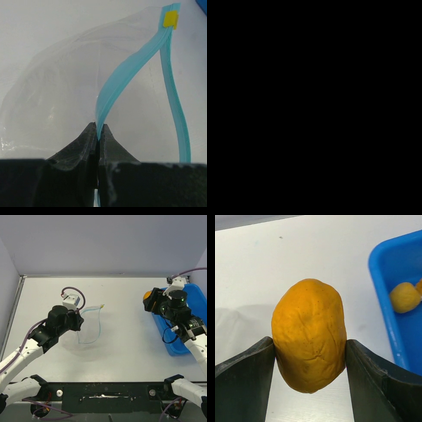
Query: Not the pixel distance, the real one: how far is the blue tray at <384, 313> from the small round orange fruit at <403, 296>?
[A] 6.5 centimeters
[B] 9.7 centimeters
Result: B
Query: camera to the blue tray at <384, 313> distance pls
[A] 29.7 centimeters
[B] 13.8 centimeters
Result: A
Query: Tell me how far into the scene the small round orange fruit at <403, 296> sits, measured from the camera.
[A] 22.0 centimeters
[B] 36.3 centimeters
Result: B
Query: For the point at <225, 362> and the point at <406, 400>, how much farther from the camera is the first?
[A] 3.6 centimeters
[B] 6.2 centimeters
Result: A
